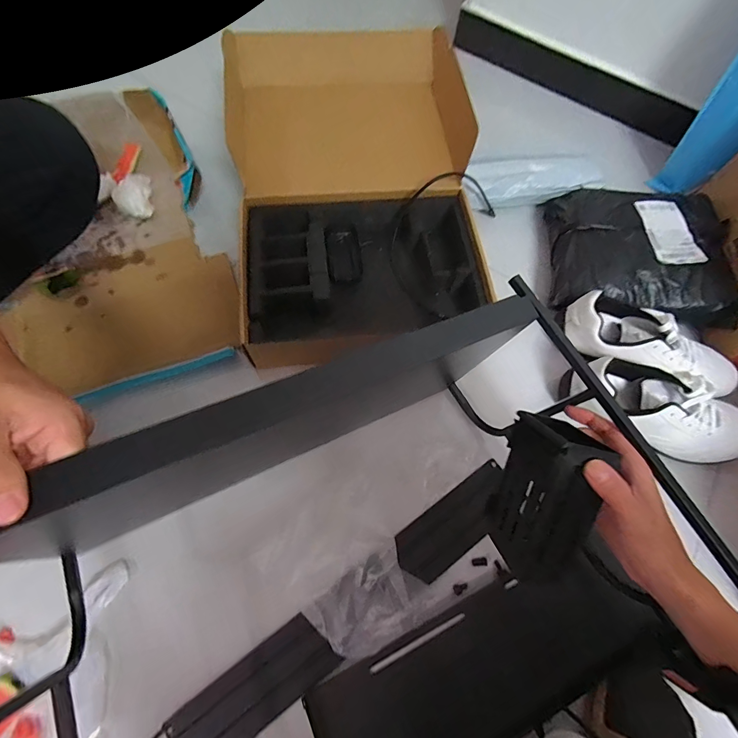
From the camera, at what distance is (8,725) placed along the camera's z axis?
416 millimetres

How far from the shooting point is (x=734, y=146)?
0.653m

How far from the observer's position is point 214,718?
0.426m

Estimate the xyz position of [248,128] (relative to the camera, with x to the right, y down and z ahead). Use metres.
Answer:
(-0.208, -0.417, 0.665)

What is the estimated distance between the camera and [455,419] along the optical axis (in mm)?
553

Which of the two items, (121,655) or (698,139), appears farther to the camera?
(698,139)

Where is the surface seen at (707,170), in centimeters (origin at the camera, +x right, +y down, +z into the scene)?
(61.0, -35.7, 69.3)

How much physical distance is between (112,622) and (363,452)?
35.4 cm

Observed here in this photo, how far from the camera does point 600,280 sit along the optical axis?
59.9 cm

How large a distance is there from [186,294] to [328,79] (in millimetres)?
477

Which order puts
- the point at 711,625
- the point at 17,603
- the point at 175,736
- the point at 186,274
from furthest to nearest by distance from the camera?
the point at 186,274, the point at 17,603, the point at 175,736, the point at 711,625

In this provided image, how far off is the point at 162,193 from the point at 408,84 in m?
0.495

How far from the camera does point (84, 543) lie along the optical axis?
0.454m

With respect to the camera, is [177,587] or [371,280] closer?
[177,587]

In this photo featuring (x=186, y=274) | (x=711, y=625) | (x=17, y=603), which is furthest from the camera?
(x=186, y=274)

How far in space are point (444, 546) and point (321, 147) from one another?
718 millimetres

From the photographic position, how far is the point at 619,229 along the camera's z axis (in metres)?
0.614

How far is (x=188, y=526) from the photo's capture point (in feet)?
1.621

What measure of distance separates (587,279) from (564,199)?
6.77 inches

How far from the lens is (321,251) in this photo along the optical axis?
604mm

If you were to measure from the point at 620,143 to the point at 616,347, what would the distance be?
0.573 m

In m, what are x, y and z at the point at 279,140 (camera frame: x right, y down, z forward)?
(-0.157, -0.402, 0.678)

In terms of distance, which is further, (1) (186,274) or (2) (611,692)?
(1) (186,274)
